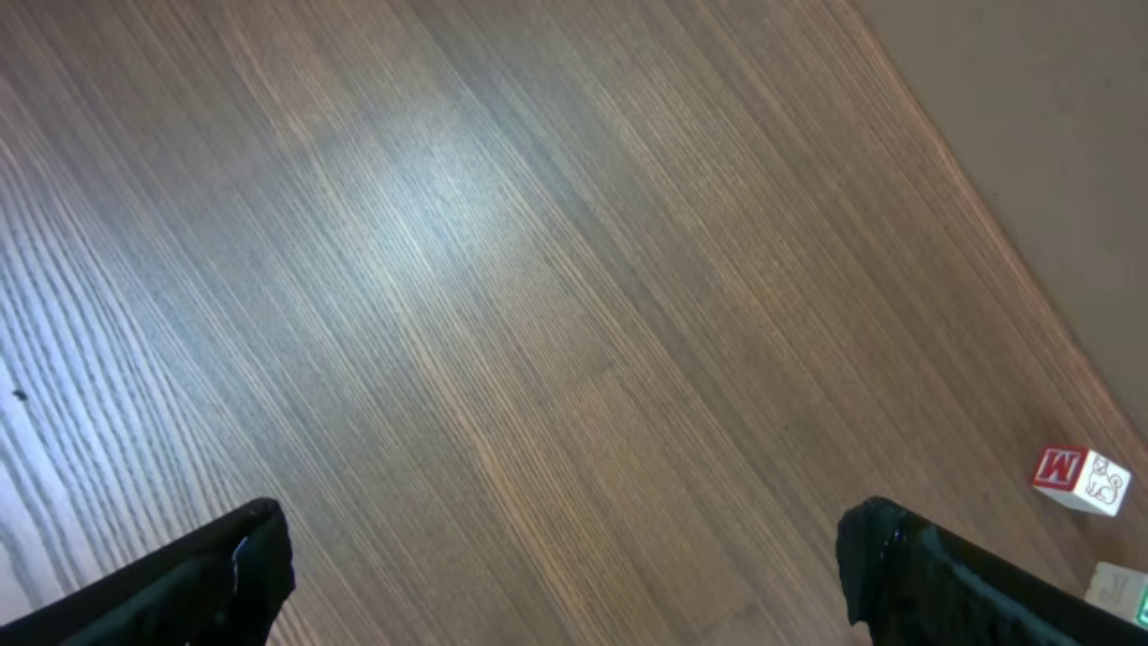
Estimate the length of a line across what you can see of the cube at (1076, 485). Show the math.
Physical size: about 3.7 cm
Opposite edges: (1067, 506), (1093, 453)
Apparent size = sqrt((1093 - 1067)^2 + (506 - 453)^2) = 59 px
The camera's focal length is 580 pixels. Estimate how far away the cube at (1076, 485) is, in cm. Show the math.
Distance from the camera = focal length * physical size / apparent size = 580 * 3.7 / 59 = 36.4 cm
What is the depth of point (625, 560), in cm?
34.0
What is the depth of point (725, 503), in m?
0.351
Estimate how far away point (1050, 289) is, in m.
0.395
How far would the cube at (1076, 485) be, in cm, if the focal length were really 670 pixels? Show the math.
Distance from the camera = focal length * physical size / apparent size = 670 * 3.7 / 59 = 42.0 cm
